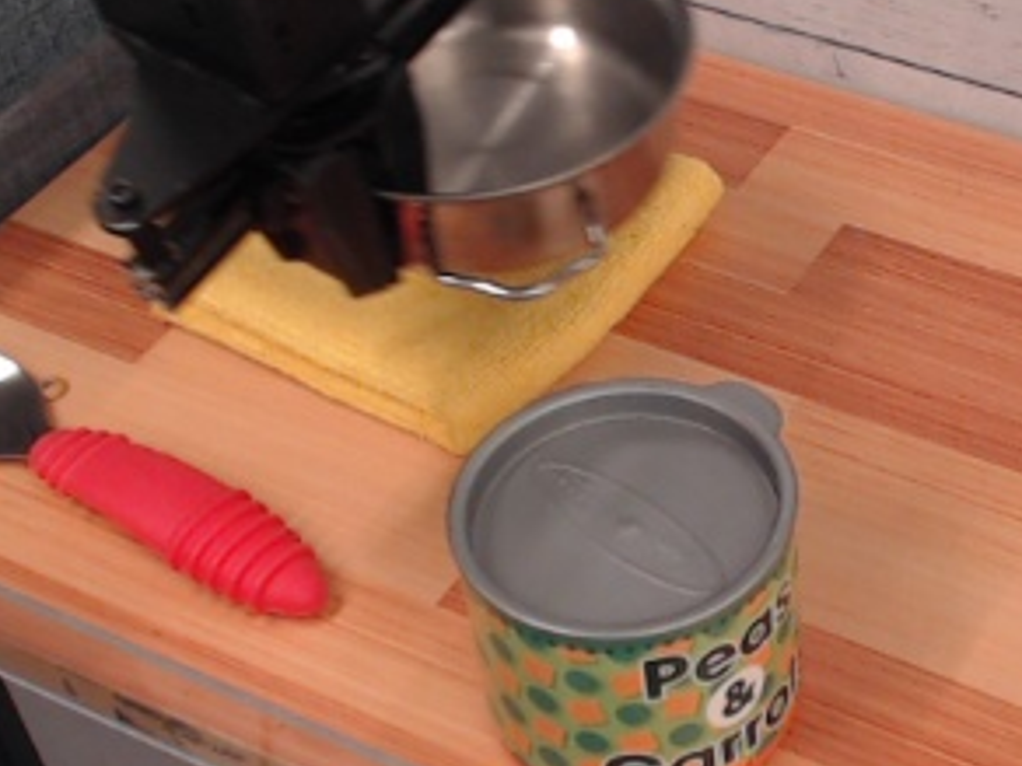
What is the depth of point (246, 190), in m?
0.419
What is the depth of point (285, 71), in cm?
40.2
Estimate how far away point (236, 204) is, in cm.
41.8
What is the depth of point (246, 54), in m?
0.395
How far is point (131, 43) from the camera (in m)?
0.414
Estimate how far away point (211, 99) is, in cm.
40.6
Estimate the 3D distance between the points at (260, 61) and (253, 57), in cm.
0.2
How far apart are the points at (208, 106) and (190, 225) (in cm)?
2.4
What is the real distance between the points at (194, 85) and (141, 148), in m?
0.017
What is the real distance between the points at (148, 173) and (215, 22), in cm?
3.1
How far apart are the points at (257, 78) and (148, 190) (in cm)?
2.9
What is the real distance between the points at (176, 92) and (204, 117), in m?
0.009
